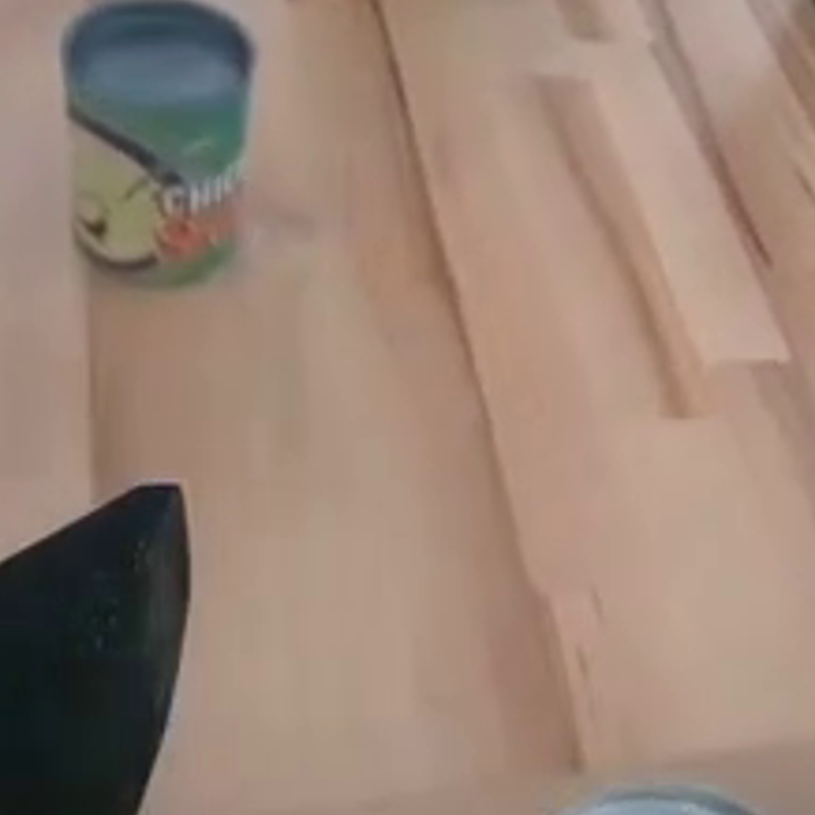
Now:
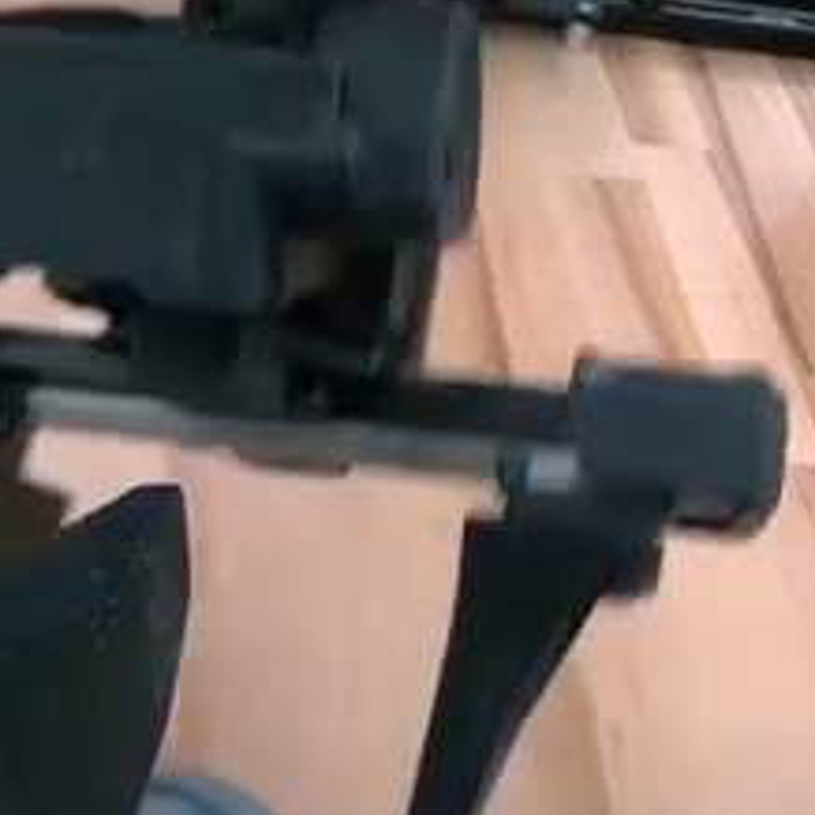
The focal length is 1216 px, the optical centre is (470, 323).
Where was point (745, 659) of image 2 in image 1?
[713, 567]
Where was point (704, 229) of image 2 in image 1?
[651, 123]
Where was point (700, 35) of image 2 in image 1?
out of view
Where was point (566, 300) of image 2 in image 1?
[508, 210]
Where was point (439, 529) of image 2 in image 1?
[384, 454]
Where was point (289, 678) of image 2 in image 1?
[231, 622]
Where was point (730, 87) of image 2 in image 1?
out of view
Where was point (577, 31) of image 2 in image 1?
out of view
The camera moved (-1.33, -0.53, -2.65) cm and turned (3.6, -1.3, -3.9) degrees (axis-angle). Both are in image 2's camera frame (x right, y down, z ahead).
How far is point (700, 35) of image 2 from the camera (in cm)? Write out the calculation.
Match in image 1: out of view, so can't triangulate
Depth ≈ 72.9 cm
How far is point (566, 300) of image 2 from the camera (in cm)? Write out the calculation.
Match in image 1: (508, 210)
Lens distortion: small
With the camera's turn undone = (508, 210) rotated by (-3.6, 1.3, 3.9) degrees = (540, 290)
Shift in x = 540 − 566 = -26 px
Pixels from centre = 540 − 470 = 70 px
Depth = (focal length × move right − pixels from centre × move ahead) ÷ shift = (1216 × (-1.33) − 70 × (-2.65)) ÷ (-26) = (-1617.28 − (-185.5)) ÷ (-26) = -1431.78 ÷ (-26) = 55.1 cm
